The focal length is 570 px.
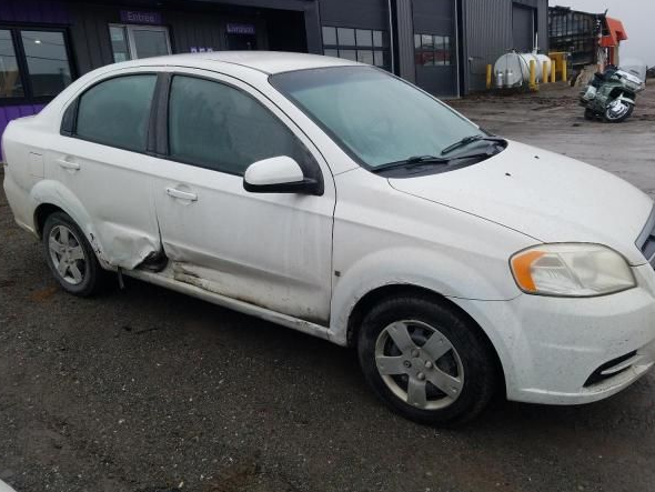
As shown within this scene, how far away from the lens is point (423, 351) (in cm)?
255

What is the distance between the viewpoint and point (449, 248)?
2.39 m

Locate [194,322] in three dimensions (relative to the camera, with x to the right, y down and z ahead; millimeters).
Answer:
(-878, 507, 3805)

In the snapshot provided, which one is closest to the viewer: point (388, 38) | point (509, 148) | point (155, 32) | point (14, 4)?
point (509, 148)

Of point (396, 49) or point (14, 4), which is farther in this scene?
point (396, 49)

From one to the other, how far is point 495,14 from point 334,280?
26.4 m

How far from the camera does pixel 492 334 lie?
234 centimetres

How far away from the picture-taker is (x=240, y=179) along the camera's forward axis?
2993mm

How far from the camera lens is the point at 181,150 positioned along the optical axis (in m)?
3.28

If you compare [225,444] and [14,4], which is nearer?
[225,444]

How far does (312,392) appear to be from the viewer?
9.86ft

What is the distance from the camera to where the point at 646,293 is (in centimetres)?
234

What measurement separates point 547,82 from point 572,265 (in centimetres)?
2838

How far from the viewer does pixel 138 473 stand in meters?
2.46

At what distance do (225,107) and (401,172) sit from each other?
1081mm

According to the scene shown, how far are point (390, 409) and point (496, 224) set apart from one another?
106 centimetres

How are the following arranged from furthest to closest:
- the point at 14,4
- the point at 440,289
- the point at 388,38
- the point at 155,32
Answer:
the point at 388,38, the point at 155,32, the point at 14,4, the point at 440,289

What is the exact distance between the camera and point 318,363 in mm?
3284

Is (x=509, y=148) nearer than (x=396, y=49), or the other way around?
(x=509, y=148)

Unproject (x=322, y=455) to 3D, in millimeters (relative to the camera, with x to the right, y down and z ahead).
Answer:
(-22, 923, 2534)

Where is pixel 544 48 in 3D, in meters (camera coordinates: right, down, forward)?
(11.87, -10.81, 31.37)

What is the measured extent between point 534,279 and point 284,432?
1330mm

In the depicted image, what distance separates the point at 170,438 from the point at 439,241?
1.53 meters
